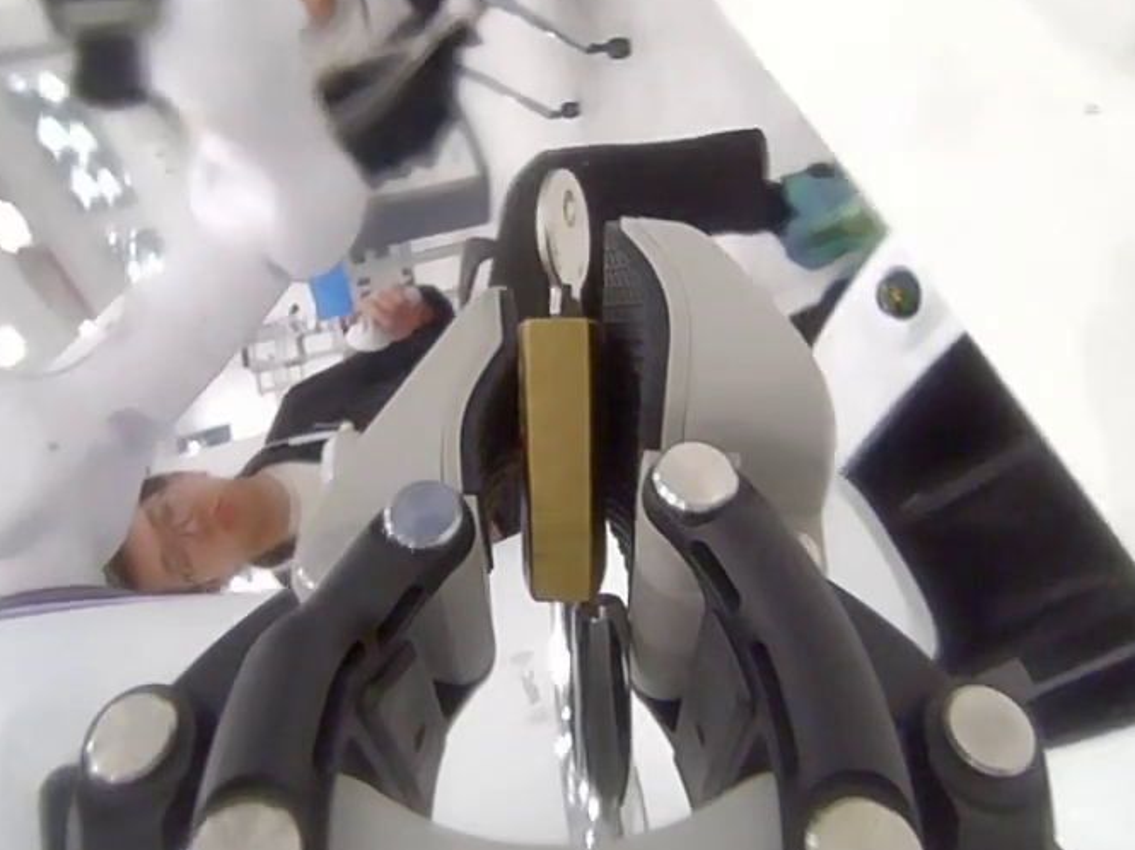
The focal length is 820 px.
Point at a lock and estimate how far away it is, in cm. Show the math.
Position in the image: (557, 465)
Endpoints: (556, 316), (565, 603)
Size in pixels = sqrt((565 - 556)^2 + (603 - 316)^2) = 287 px
Physical size ≈ 3.4 cm
Distance = focal length * physical size / size in pixels = 820 * 3.4 / 287 = 9.7 cm
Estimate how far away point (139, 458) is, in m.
0.576
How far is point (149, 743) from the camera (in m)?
0.070
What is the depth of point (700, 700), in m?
0.080
